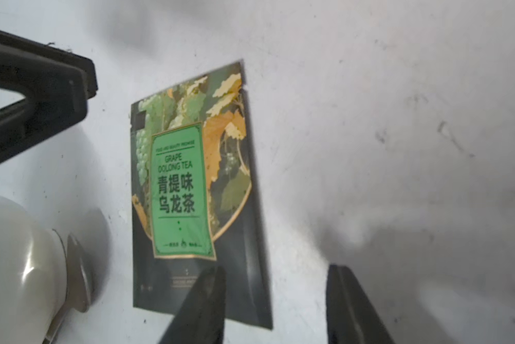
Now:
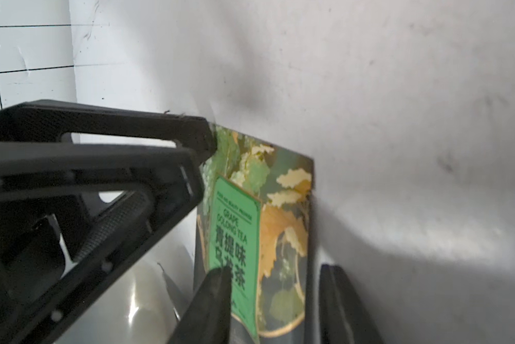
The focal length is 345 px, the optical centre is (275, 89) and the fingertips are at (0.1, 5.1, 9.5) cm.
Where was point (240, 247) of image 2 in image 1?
[186, 175]
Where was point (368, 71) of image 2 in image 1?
[336, 67]
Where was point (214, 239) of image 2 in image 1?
[156, 193]
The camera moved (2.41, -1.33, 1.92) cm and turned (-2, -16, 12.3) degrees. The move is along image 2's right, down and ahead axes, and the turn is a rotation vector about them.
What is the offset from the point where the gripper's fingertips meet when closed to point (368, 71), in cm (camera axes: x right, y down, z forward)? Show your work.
Same point in image 1: (336, 67)
Lens distortion: small
With the camera's turn undone = (336, 67) rotated by (2, 16, -12.3) degrees = (435, 28)
Parallax in x = 435 − 368 = 67 px
Pixels from centre = 435 − 275 = 160 px
Depth = (focal length × move right − pixels from centre × move ahead) / parallax = (345 × 2.41 − 160 × 1.92) / 67 = (831.45 − 307.2) / 67 = 524.25 / 67 = 7.8 cm
Right of the camera = (x − centre x) × depth / focal length = (368 − 275) × 7.8 / 345 = 2.1 cm
Down from the camera = (y − centre y) × depth / focal length = (71 − 89) × 7.8 / 345 = -0.4 cm
From the fingertips = (right, down, depth) − fingertips = (2.1, -0.4, 7.8) − (0.1, 5.1, 9.5) = (2.0, -5.5, -1.7) cm
Between the fingers? no
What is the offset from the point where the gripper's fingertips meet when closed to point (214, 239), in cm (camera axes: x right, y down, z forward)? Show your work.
Same point in image 1: (156, 193)
Lens distortion: small
With the camera's turn undone = (156, 193) rotated by (2, 16, -12.3) degrees = (279, 187)
Parallax in x = 279 − 214 = 65 px
Pixels from centre = 279 − 275 = 4 px
Depth = (focal length × move right − pixels from centre × move ahead) / parallax = (345 × 2.41 − 4 × 1.92) / 65 = (831.45 − 7.68) / 65 = 823.77 / 65 = 12.7 cm
Right of the camera ≈ -2.2 cm
Down from the camera ≈ 5.1 cm
From the fingertips = (right, down, depth) − fingertips = (-2.2, 5.1, 12.7) − (0.1, 5.1, 9.5) = (-2.3, 0.0, 3.2) cm
Between the fingers? no
